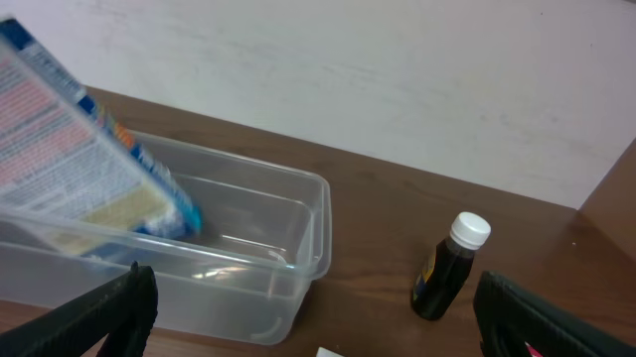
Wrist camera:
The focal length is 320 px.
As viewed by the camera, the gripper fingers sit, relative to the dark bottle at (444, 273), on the left.
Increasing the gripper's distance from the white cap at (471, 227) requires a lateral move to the left.
